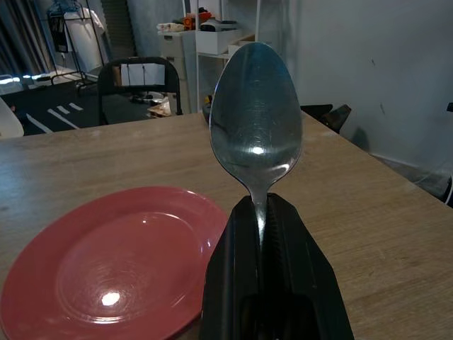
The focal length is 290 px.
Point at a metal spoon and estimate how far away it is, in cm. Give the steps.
Pixel: (255, 123)
Endpoints: (212, 146), (301, 142)
Span in the image = sqrt((301 - 212)^2 + (146 - 142)^2) = 89 px
Physical span: about 3.8 cm
Distance = focal length * physical span / span in the image = 290 * 3.8 / 89 = 12.4 cm
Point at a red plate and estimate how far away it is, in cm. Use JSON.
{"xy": [115, 270], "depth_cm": 27.6}
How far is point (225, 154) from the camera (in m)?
0.121
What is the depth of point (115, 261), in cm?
28.6
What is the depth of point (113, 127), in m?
0.622
